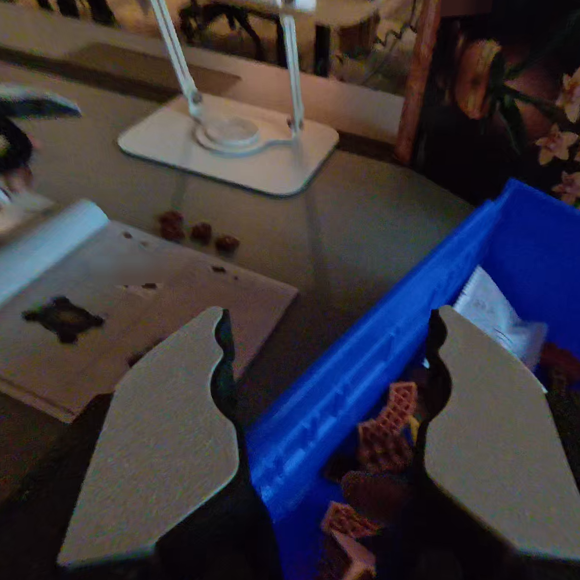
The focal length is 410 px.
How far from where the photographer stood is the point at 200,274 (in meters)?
0.370

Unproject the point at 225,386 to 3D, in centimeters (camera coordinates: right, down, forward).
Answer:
(-1.5, 2.4, 9.8)

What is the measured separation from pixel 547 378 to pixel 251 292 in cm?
24.1

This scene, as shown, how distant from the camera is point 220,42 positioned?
2.659m

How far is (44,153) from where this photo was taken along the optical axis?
19.92 inches

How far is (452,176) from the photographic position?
1.488 feet

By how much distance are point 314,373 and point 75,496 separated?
10.8cm

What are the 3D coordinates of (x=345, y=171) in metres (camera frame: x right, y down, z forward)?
(0.070, -0.132, 0.494)

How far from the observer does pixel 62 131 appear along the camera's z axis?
0.540 m

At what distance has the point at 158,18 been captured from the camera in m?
0.478

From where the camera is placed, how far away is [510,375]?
8.7cm

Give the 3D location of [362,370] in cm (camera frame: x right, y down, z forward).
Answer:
(3.9, 4.3, 20.4)

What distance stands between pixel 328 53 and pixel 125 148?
6.042ft

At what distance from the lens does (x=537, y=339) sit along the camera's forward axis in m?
0.279

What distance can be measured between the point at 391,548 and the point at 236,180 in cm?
38.4

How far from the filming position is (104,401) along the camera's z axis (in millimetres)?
89
